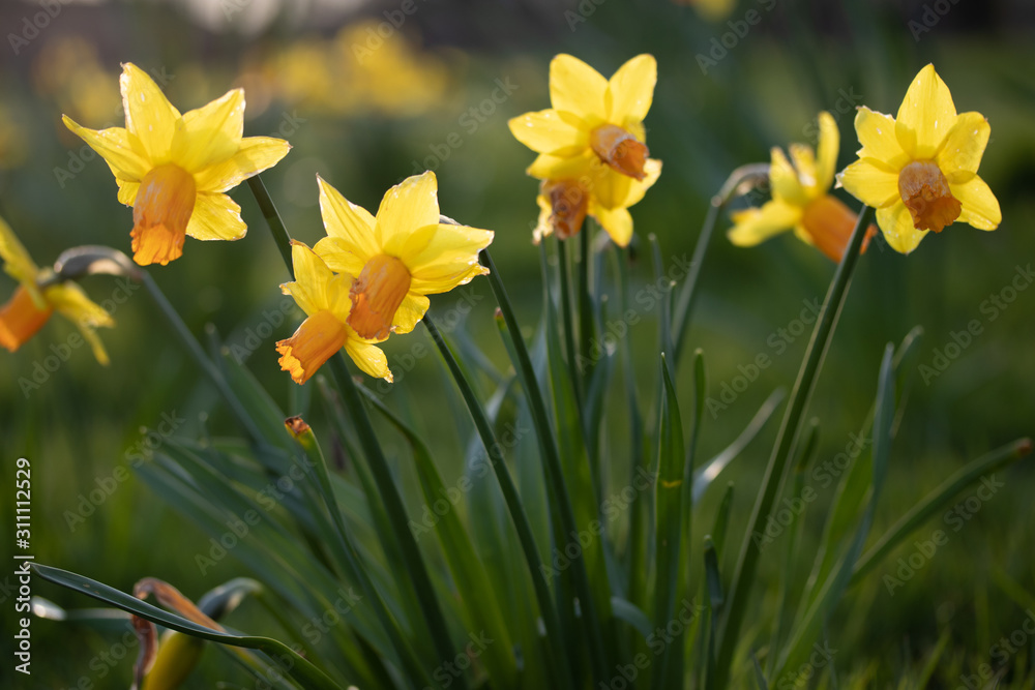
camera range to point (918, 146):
26 cm
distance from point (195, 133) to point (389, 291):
7 cm
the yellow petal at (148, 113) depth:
26 cm
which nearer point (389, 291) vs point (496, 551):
point (389, 291)
